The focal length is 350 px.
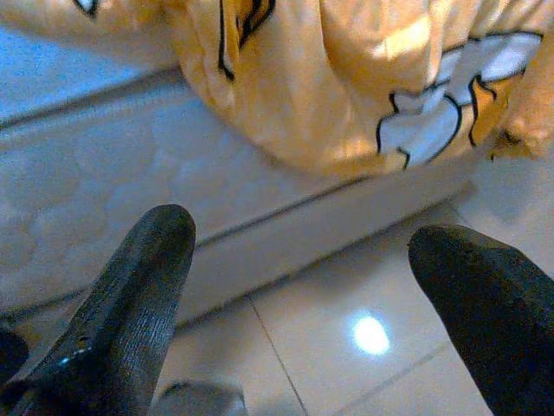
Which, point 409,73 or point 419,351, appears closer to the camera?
point 409,73

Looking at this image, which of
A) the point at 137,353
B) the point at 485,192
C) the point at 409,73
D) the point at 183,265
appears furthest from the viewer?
the point at 485,192

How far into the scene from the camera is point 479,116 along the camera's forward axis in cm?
46.4

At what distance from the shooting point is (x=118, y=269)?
0.071m

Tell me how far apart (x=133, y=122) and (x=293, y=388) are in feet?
1.697

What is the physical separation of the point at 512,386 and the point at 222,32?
0.782ft

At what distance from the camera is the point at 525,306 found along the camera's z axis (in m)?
0.063

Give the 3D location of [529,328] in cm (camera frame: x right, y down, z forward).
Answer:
(4.4, 2.1, 6.2)

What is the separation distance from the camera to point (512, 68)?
1.417ft

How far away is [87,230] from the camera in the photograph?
0.340m

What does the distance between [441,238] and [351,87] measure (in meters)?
0.276

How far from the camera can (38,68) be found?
239 millimetres

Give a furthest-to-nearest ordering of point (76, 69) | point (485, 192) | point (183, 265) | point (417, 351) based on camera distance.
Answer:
point (485, 192) → point (417, 351) → point (76, 69) → point (183, 265)

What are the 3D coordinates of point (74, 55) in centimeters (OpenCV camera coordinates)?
(-14.3, -10.7, 24.3)

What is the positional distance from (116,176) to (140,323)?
279 mm

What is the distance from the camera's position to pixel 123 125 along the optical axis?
11.24 inches

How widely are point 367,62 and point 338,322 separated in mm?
506

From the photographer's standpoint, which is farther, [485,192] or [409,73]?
[485,192]

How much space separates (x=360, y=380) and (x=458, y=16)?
0.562 meters

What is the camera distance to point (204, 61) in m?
0.249

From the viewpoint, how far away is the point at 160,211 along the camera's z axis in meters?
0.095

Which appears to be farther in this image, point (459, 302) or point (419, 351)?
point (419, 351)

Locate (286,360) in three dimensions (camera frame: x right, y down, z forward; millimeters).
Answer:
(13, 276, 628)
